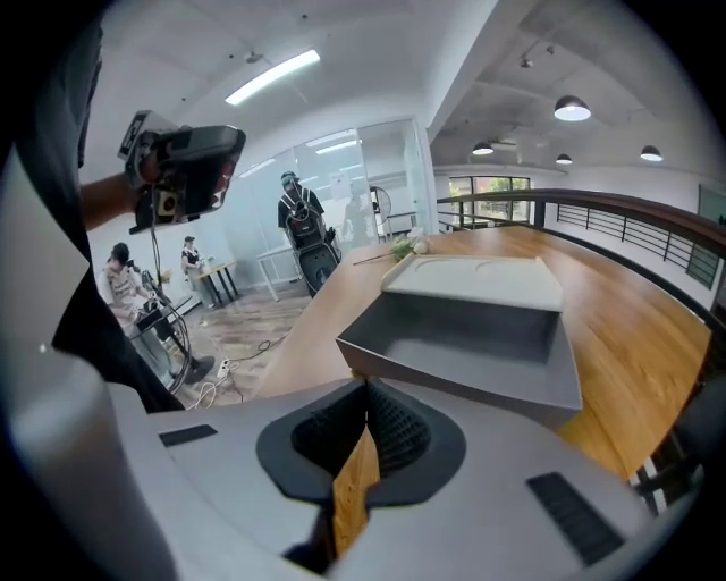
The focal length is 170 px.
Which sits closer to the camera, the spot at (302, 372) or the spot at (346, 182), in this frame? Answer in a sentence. The spot at (302, 372) is the nearer one.
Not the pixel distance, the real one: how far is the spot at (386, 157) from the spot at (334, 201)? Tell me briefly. Best guess: 167.0 cm.
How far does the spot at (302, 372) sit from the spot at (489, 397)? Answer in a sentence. It's about 24.1 cm.
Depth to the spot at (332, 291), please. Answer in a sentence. Its depth is about 48.6 cm.
